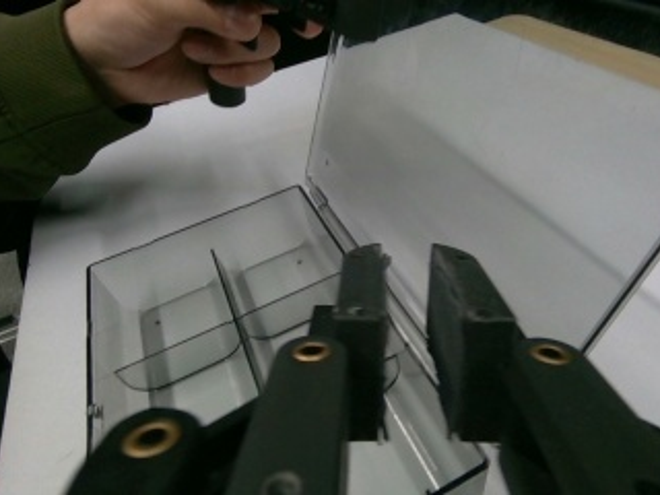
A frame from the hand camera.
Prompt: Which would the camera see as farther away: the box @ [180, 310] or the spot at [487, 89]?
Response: box @ [180, 310]

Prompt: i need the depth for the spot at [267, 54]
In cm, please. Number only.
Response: 27

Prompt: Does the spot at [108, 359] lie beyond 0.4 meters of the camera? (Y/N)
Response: N

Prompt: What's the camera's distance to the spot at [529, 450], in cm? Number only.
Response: 6

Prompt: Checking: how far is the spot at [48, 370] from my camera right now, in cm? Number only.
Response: 26

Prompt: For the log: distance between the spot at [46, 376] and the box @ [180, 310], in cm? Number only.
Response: 8

